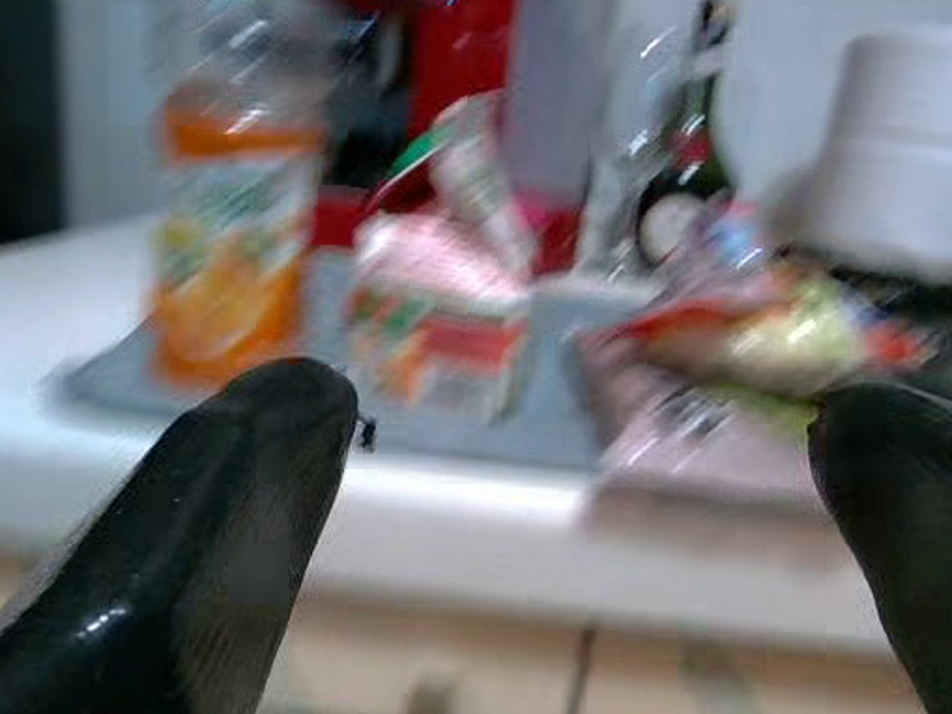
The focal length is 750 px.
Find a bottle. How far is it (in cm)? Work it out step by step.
Position in the image: (238, 34)
Endpoints: (160, 135), (326, 137)
Size in pixels = sqrt((326 - 160)^2 + (137 - 135)^2) = 166 px
Real size ≈ 5.4 cm
Depth = focal length * real size / size in pixels = 750 * 5.4 / 166 = 24.4 cm
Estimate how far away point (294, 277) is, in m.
0.272
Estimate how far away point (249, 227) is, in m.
0.256
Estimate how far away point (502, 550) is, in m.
0.241
